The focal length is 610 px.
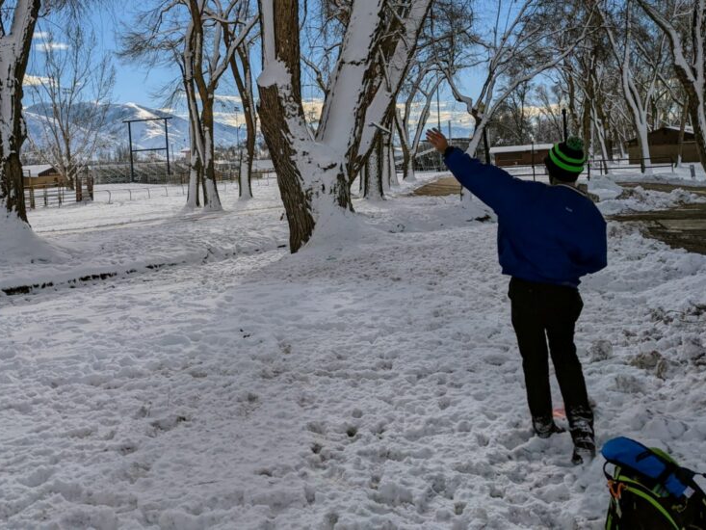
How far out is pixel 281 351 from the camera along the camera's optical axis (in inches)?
202

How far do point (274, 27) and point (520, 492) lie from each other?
8.59m

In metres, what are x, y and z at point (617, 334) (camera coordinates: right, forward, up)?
(2.28, 5.24, -0.60)

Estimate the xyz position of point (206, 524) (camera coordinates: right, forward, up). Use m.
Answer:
(-0.68, 2.80, -1.20)

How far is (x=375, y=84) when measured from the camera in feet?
41.9

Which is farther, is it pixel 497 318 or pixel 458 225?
pixel 458 225

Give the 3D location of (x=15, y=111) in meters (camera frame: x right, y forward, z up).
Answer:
(-6.20, 11.17, 2.83)

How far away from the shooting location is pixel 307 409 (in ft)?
13.4

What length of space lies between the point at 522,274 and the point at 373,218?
35.7 ft

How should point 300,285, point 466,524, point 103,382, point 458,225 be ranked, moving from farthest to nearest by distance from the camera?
1. point 458,225
2. point 300,285
3. point 103,382
4. point 466,524

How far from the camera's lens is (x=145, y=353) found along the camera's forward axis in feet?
16.8

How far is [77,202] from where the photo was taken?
38.7 meters

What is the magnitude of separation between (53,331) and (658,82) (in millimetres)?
50534

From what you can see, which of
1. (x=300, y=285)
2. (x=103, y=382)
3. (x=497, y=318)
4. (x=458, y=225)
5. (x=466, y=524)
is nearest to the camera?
(x=466, y=524)

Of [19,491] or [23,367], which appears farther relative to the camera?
[23,367]

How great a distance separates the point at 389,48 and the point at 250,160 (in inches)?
558

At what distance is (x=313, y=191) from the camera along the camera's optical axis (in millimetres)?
9976

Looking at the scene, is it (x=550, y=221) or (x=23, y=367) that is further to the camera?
(x=23, y=367)

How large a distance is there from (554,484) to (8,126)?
37.4 ft

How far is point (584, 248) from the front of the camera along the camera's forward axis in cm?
317

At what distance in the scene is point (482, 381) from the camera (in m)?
4.47

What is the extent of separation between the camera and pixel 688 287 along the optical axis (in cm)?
609

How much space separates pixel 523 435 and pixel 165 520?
2058mm
